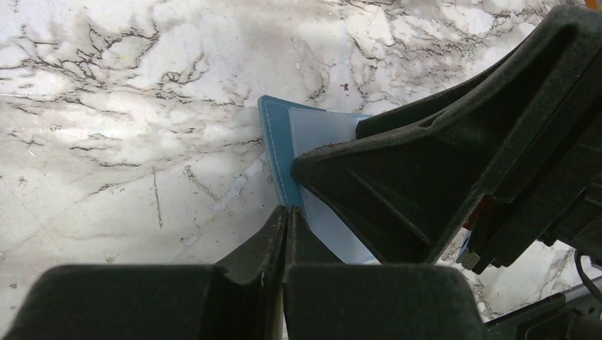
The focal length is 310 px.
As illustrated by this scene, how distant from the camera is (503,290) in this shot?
1.023 ft

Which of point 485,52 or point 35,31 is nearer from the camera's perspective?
point 35,31

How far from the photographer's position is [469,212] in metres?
0.097

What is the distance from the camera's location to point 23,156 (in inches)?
5.27

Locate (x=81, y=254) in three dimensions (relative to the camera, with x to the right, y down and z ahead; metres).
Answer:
(-0.106, 0.039, 0.144)

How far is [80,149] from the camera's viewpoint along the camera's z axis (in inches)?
5.65

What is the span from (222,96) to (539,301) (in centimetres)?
40.7

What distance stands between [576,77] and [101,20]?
18.5cm

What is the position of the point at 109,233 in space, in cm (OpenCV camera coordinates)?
(-9.5, 2.9, 15.0)

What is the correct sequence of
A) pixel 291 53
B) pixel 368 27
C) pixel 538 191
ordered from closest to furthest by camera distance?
pixel 538 191 → pixel 291 53 → pixel 368 27

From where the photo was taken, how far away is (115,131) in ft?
0.492

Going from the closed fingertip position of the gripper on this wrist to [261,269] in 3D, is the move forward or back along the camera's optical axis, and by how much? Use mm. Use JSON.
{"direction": "back", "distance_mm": 75}

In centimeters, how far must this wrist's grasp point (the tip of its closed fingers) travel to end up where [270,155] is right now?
4.0

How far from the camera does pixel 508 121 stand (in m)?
0.084

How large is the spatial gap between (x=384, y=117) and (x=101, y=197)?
163 mm

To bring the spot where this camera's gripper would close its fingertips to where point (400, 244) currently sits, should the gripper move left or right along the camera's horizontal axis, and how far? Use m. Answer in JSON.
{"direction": "right", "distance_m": 0.048}

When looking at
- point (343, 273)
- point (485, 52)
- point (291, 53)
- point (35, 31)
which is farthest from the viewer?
point (485, 52)

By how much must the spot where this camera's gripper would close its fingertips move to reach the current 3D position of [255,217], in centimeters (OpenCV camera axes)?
(-2.2, 0.8, 3.6)

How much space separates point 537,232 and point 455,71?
0.208 m

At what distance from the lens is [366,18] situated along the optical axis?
0.224 metres

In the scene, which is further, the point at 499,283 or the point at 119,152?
the point at 499,283

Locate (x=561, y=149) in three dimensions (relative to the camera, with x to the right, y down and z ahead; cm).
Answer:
(7.7, -0.7, 9.1)

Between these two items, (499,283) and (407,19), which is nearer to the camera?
(407,19)

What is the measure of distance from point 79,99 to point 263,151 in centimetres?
9.5

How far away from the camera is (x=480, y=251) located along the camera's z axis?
0.122m

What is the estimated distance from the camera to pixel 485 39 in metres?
0.292

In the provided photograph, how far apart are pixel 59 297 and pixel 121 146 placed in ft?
0.457
